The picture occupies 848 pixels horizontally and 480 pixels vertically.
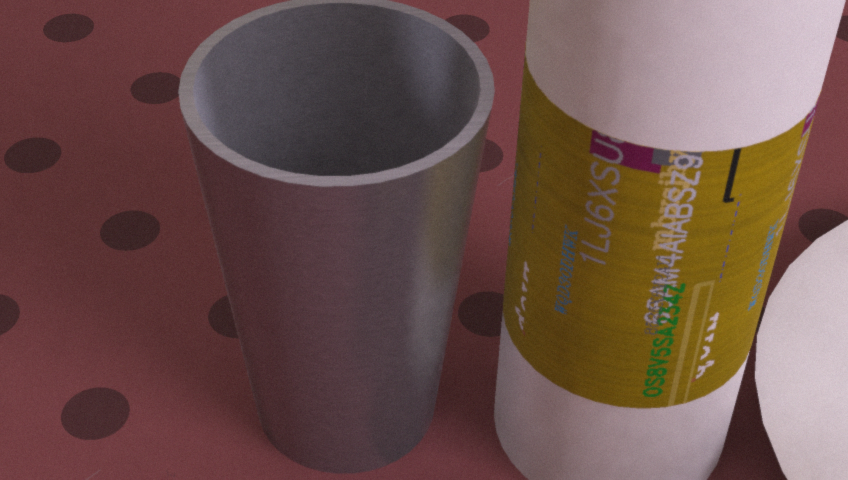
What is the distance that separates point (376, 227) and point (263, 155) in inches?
2.40

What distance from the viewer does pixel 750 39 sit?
24.1 centimetres

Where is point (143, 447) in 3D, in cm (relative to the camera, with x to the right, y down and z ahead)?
(-7.1, 5.3, 34.7)

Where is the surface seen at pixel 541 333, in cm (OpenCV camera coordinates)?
(2.6, 2.1, 30.7)

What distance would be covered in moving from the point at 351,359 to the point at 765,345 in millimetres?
114

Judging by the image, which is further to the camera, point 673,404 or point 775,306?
point 775,306

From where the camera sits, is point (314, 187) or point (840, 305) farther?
point (840, 305)

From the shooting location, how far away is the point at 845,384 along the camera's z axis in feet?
1.163

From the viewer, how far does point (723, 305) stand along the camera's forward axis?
290 mm

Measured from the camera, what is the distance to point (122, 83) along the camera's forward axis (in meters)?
0.458

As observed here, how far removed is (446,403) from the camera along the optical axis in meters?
0.360

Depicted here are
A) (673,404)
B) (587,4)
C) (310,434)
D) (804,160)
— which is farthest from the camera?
(804,160)

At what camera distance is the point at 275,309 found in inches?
11.73

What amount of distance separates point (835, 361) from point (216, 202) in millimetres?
173

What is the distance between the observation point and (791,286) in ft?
1.209

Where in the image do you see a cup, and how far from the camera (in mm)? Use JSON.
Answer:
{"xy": [339, 245], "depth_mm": 277}

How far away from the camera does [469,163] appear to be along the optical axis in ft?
0.924

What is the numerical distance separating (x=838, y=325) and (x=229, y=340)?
165mm
